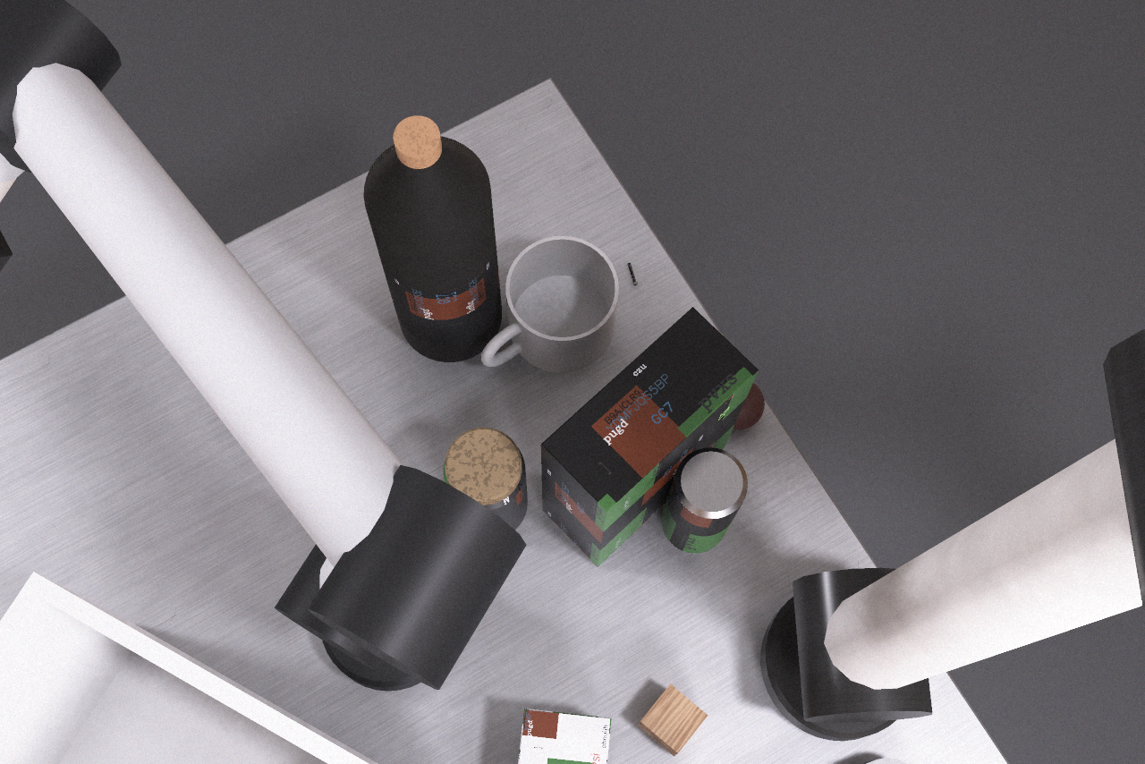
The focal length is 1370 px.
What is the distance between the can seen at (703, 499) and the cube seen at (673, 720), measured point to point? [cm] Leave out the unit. 17.7
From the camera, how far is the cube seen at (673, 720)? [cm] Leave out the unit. 103.0
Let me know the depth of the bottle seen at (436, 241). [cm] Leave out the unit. 93.1
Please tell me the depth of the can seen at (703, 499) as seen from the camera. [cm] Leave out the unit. 98.4
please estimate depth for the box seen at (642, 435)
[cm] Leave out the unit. 93.2
